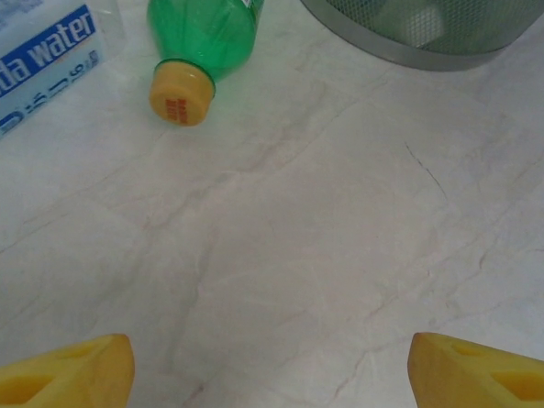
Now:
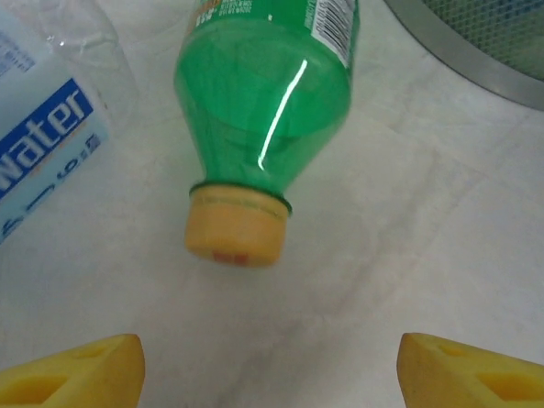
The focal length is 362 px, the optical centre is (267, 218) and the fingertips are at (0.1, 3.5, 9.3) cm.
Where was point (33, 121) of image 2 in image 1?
[61, 25]
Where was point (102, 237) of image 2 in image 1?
[96, 121]
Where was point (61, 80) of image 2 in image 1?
[79, 3]
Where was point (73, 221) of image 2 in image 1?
[77, 109]
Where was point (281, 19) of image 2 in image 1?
out of view
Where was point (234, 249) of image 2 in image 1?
[177, 95]
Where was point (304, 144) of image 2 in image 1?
[228, 56]
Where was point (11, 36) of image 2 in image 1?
out of view
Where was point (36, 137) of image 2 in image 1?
[61, 37]
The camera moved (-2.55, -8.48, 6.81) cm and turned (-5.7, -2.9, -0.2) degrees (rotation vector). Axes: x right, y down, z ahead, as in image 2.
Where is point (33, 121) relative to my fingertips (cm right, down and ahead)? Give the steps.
Match in image 1: (61, 25)
Lens distortion: small
Corrected for the turn = (61, 25) rotated by (5.7, 2.9, 0.2) degrees = (74, -18)
Parallax in y = -18 - 121 = -139 px
Pixels from centre = -18 - 218 = -236 px
Depth = (focal length * move down - pixels from centre * move ahead) / parallax = (362 * (-8.48) - (-236) * 6.81) / (-139) = (-3069.76 - (-1607.16)) / (-139) = -1462.6 / (-139) = 10.5 cm
Right of the camera = (x - centre x) * depth / focal length = (33 - 267) * 10.5 / 362 = -6.8 cm
Down from the camera = (y - centre y) * depth / focal length = (121 - 218) * 10.5 / 362 = -2.8 cm
From the fingertips = (right, down, depth) - fingertips = (-6.8, -2.8, 10.5) - (0.1, 3.5, 9.3) = (-6.9, -6.3, 1.2) cm
Is that point where the fingertips would close? no
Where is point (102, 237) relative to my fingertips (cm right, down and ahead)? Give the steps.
Match in image 1: (96, 121)
Lens distortion: small
Corrected for the turn = (96, 121) rotated by (5.7, 2.9, 0.2) degrees = (113, 83)
Parallax in y = 83 - 237 = -154 px
Pixels from centre = 83 - 218 = -135 px
Depth = (focal length * move down - pixels from centre * move ahead) / parallax = (362 * (-8.48) - (-135) * 6.81) / (-154) = (-3069.76 - (-919.35)) / (-154) = -2150.41 / (-154) = 14.0 cm
Right of the camera = (x - centre x) * depth / focal length = (102 - 267) * 14.0 / 362 = -6.4 cm
Down from the camera = (y - centre y) * depth / focal length = (237 - 218) * 14.0 / 362 = 0.7 cm
From the fingertips = (right, down, depth) - fingertips = (-6.4, 0.7, 14.0) - (0.1, 3.5, 9.3) = (-6.5, -2.8, 4.7) cm
Is that point where the fingertips would close? no
